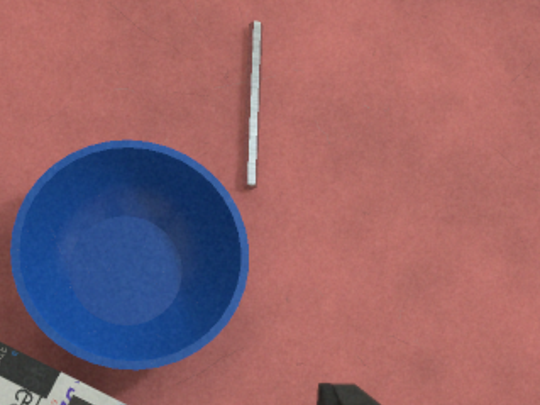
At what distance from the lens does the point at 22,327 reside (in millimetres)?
314

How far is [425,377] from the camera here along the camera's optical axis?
1.134 feet

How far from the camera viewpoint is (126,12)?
1.210 ft

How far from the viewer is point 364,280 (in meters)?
0.353

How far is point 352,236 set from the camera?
0.359 metres

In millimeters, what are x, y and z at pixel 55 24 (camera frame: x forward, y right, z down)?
(359, -89, -74)

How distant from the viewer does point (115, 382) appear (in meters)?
0.316

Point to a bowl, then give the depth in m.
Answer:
(129, 255), 0.329 m

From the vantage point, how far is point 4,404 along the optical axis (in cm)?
27.9

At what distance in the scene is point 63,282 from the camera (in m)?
0.318
